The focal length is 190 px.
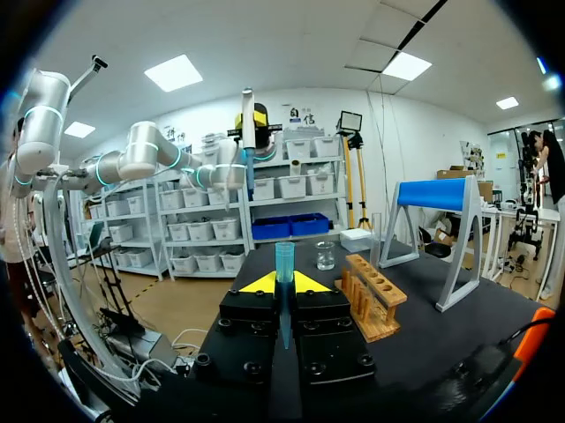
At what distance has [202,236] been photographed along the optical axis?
2.04m

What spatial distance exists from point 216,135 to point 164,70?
3.704 feet

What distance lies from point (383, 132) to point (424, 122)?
1.12 m

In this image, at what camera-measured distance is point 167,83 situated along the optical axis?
1.64 metres

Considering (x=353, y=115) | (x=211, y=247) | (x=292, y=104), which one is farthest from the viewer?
(x=292, y=104)

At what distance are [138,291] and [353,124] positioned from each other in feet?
10.88

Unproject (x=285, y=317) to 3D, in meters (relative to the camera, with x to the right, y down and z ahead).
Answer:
(0.000, 0.083, 0.121)

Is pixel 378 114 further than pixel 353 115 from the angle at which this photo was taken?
Yes

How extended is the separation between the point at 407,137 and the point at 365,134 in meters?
0.87

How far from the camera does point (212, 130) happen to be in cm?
249.0

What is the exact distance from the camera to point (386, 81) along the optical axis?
211.5 cm

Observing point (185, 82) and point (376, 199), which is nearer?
point (185, 82)

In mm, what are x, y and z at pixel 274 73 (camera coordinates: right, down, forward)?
(-161, -1777, 2041)

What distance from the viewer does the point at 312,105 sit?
249.7cm

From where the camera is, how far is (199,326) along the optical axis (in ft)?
3.99

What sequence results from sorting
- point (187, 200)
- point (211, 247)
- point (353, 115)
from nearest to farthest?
point (353, 115) < point (187, 200) < point (211, 247)

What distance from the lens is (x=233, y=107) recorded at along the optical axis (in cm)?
247.9

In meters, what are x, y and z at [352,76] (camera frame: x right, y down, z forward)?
(0.970, -1.893, 2.108)

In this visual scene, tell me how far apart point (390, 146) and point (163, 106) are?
373.7cm

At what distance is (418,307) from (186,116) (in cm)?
334.4

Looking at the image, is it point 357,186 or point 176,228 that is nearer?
point 176,228

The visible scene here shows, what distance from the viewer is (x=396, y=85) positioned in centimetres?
216.6

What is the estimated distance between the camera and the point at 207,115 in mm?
2477
